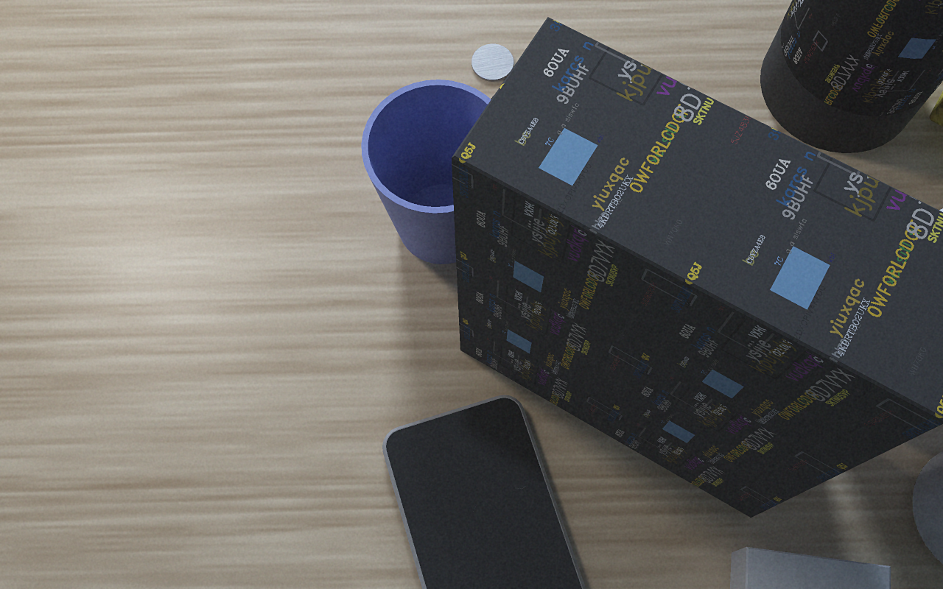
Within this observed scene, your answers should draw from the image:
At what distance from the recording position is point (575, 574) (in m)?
0.456

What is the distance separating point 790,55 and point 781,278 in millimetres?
259

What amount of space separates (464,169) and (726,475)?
0.210m

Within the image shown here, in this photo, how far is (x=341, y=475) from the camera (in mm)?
480

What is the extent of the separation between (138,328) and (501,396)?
0.193 metres

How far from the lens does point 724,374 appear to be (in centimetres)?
33.6

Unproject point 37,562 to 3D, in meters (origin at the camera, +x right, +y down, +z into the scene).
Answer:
(-0.208, 0.129, 0.466)

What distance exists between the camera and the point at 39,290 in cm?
51.5

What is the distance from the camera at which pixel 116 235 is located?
1.724ft

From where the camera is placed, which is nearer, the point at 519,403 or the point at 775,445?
the point at 775,445

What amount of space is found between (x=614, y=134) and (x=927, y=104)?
329mm

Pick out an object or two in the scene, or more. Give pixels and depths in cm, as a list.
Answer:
- coin (492, 62): 56.0 cm
- cup (421, 160): 50.7 cm

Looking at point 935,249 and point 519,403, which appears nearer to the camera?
point 935,249

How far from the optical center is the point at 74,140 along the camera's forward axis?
546mm

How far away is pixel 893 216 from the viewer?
0.978 ft

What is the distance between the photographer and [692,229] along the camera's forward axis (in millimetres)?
297

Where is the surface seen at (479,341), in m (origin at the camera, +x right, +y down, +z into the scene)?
(0.004, 0.023, 0.468)

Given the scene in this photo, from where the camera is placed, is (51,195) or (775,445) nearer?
(775,445)
